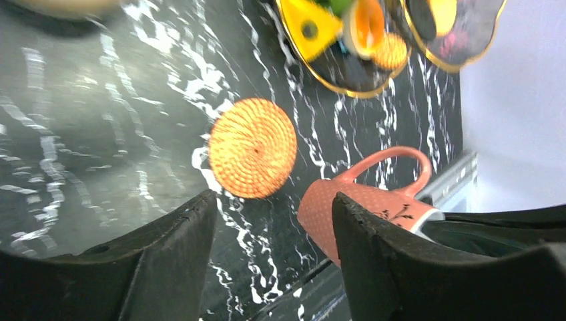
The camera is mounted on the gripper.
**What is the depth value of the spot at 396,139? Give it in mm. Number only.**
463

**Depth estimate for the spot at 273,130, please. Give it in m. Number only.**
0.322

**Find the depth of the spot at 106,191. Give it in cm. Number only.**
24.0

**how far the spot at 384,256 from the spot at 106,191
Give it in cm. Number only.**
23.7

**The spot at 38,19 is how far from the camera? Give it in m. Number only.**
0.201

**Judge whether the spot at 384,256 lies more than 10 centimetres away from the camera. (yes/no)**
No

